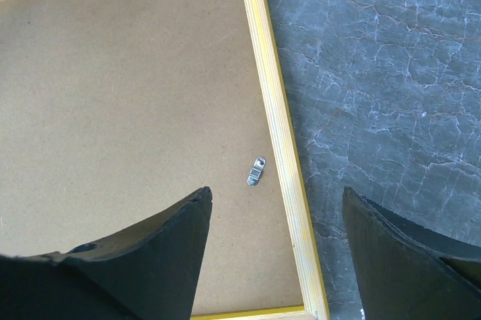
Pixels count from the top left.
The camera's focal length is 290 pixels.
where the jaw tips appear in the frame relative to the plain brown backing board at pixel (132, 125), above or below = below
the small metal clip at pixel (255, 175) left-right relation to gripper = left
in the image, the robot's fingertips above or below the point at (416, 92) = below
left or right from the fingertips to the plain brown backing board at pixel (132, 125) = left
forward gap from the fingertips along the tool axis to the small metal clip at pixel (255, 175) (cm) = 5.3
